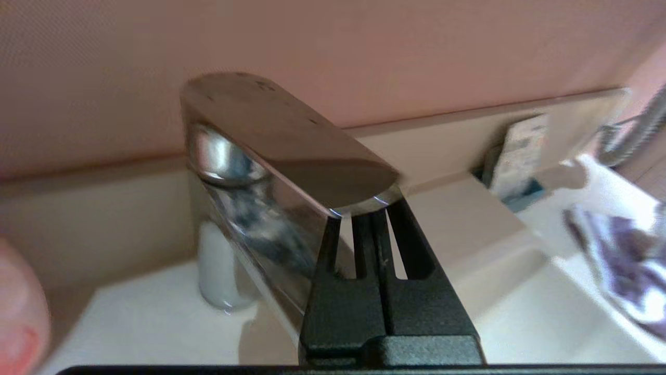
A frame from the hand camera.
Along the viewing direction, how far away is the chrome faucet lever at 292,140, in metres? Tell me briefly.
The camera is 0.106m from the chrome faucet lever at 292,140.
What's the range from the camera to point 275,57, in metres? Tell me briefly.
I'd say 0.209m.
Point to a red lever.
I don't see any red lever in this image.
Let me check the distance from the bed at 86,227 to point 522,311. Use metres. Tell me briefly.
No bed in view, so I can't say.
